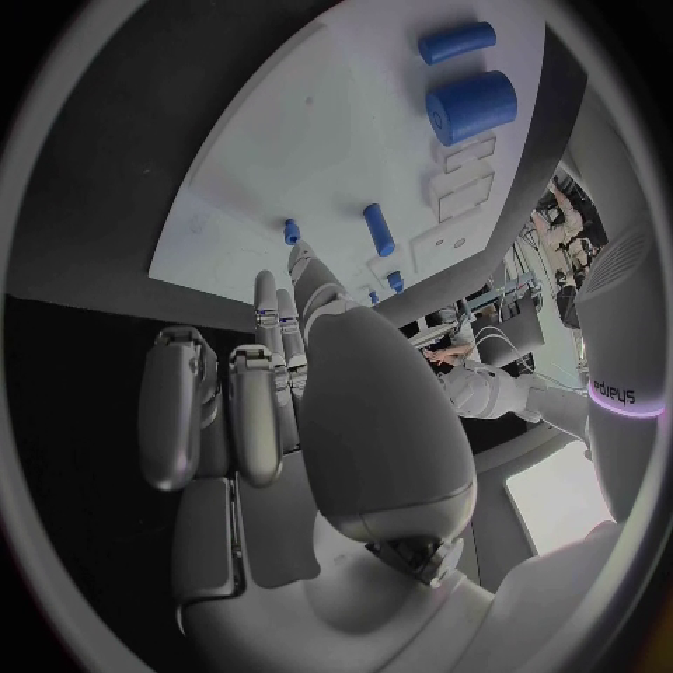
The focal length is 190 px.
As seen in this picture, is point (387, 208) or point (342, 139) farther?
point (387, 208)

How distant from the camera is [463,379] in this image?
32.8cm

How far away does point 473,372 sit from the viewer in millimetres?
329

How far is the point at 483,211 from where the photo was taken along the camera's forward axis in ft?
0.642

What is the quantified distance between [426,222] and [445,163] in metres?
0.091

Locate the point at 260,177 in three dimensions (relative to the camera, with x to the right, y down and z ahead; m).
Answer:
(-0.051, -0.092, 0.113)

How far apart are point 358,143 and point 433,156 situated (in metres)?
0.075

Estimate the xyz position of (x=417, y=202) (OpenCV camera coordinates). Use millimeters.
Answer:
(93, -115, 173)

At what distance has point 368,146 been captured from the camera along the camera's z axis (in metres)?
0.112

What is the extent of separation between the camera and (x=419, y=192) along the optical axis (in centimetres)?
16.1

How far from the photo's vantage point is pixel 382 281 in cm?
30.6

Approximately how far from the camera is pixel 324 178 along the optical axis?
0.426ft

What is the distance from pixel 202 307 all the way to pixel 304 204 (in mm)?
196

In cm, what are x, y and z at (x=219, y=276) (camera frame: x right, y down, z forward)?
(-13.0, -5.5, 19.4)

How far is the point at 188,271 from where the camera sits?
16.7 cm

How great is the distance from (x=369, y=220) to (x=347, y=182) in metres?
0.033

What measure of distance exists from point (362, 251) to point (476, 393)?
32.0 centimetres

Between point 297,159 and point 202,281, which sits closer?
point 297,159

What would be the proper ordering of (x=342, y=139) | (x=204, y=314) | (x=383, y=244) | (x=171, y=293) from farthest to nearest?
(x=204, y=314) → (x=171, y=293) → (x=383, y=244) → (x=342, y=139)

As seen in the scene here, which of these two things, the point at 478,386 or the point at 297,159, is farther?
the point at 478,386

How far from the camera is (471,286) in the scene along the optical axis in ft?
1.765

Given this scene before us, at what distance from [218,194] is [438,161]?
7.38 inches

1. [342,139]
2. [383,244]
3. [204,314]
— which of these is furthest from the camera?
[204,314]
